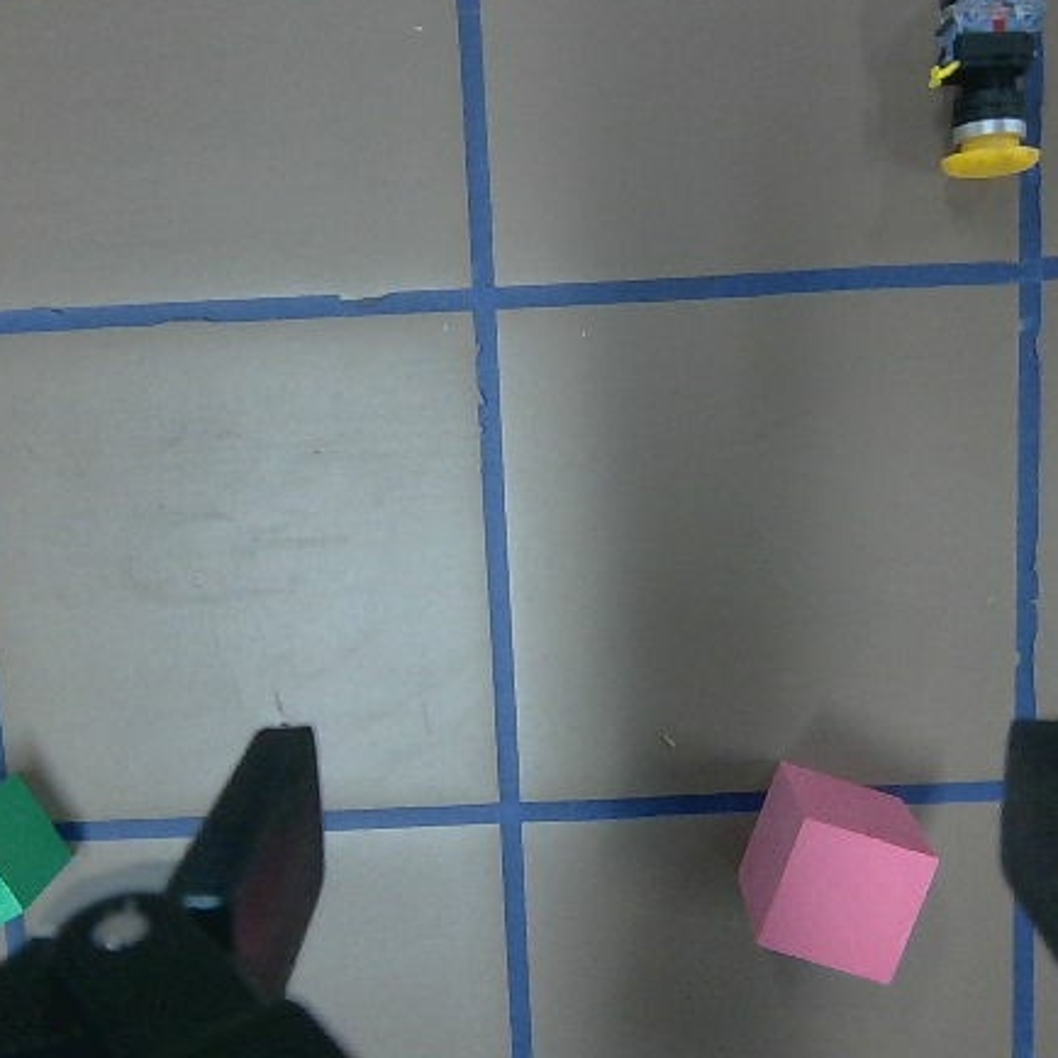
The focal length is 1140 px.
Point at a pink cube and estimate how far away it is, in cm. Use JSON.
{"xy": [837, 869], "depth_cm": 46.7}
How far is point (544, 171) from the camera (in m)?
0.49
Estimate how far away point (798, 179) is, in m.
0.49
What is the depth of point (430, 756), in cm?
52.5
